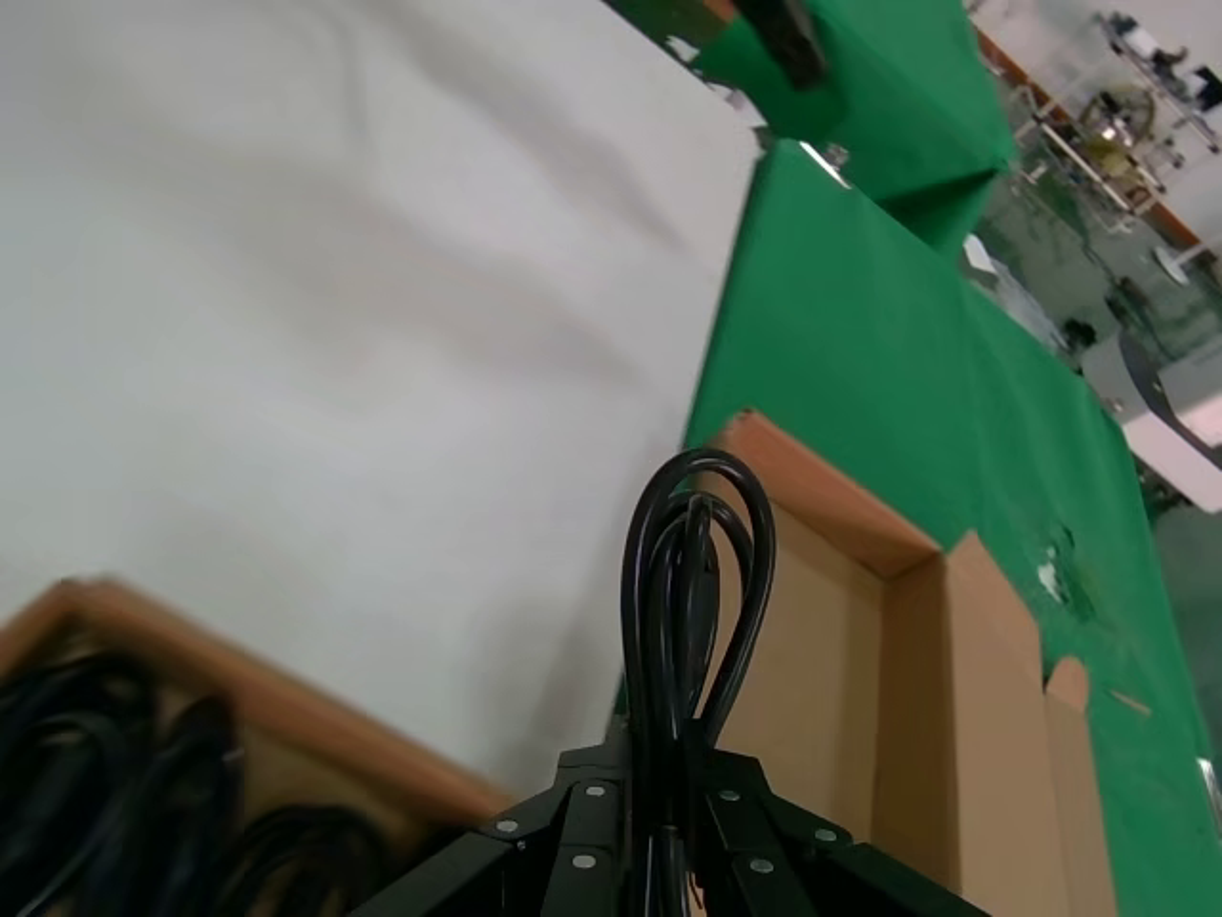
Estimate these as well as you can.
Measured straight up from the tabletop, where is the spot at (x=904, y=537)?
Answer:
1.7 in
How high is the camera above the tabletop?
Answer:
12.5 in
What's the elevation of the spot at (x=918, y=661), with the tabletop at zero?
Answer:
1.1 in
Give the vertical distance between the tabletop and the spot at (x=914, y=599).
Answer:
1.1 in
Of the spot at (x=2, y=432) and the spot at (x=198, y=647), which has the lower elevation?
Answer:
the spot at (x=2, y=432)
